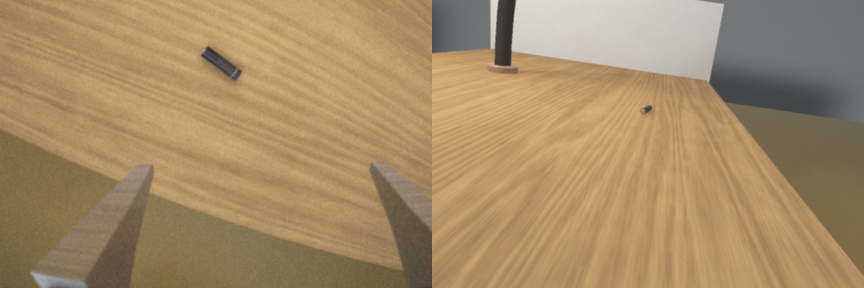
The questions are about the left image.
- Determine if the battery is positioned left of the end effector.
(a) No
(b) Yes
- (b)
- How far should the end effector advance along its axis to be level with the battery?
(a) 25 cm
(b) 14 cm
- (a)
